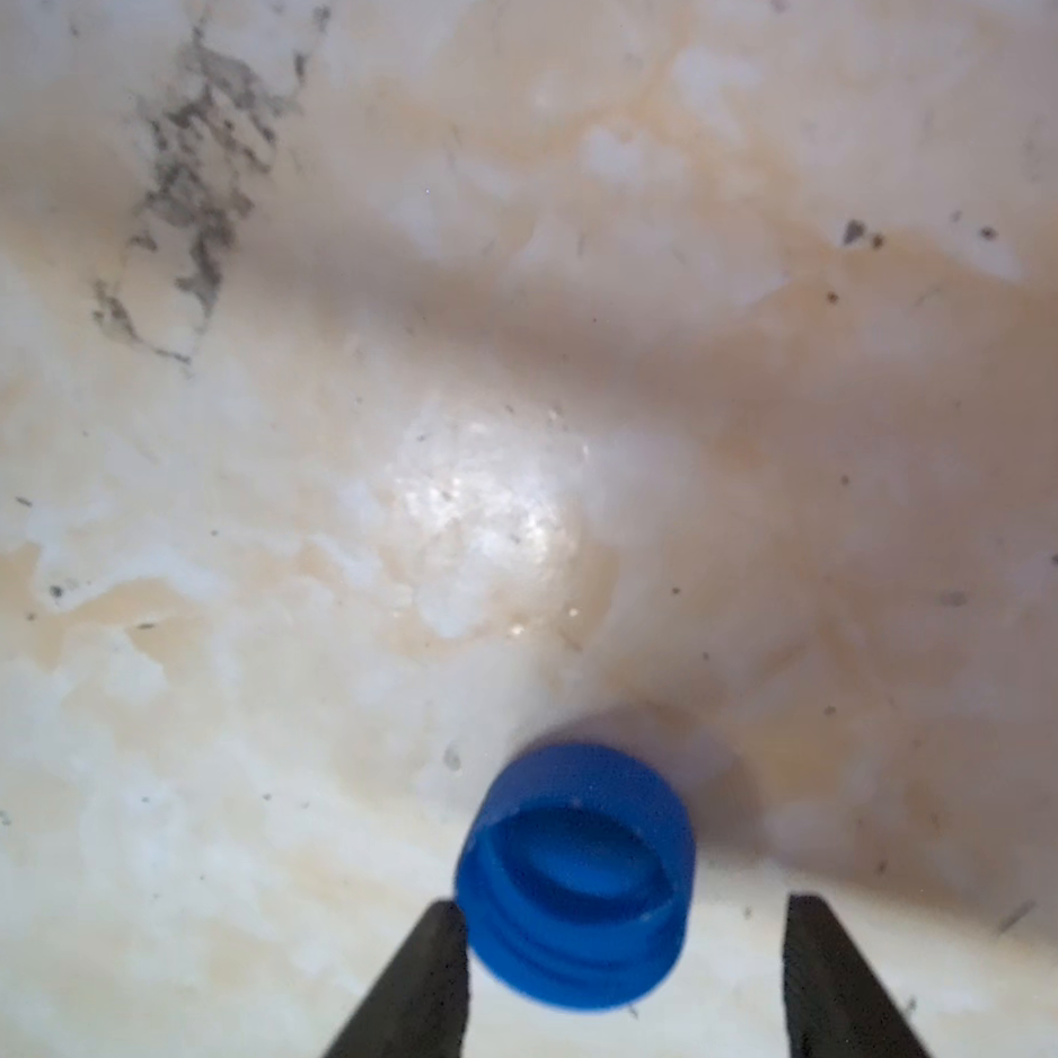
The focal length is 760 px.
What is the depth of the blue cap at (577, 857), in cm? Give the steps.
Actual size ~ 3.5 cm
Endpoints: (553, 1004), (597, 745)
Size in the image = sqrt((597 - 553)**2 + (1004 - 745)**2) = 263 px
Depth = focal length * actual size / size in the image = 760 * 3.5 / 263 = 10.1 cm
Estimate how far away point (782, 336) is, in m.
0.085
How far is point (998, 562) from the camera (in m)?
0.090
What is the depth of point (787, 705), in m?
0.100
